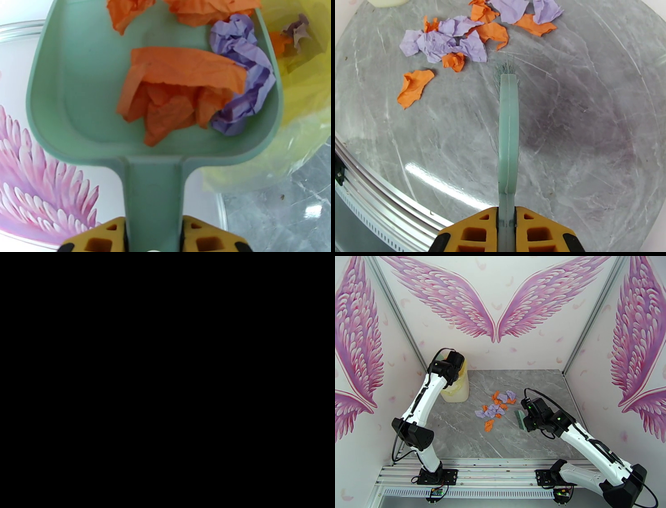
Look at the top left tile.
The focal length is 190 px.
In camera coordinates, point <32, 158> has a depth of 29.9 cm.
From where the picture was taken, point <68, 115> is about 10.7 cm away.
In the comparison between point <45, 116> and point <6, 134>, the closer to the camera is point <45, 116>.
From the viewpoint of this photo, the pale green plastic dustpan at <79, 101> is 10.9 cm away.
When point <150, 216> and point <12, 110> are compared by camera distance, the farther is point <12, 110>.
Point <80, 12> lies at roughly 10.8 cm from the camera.
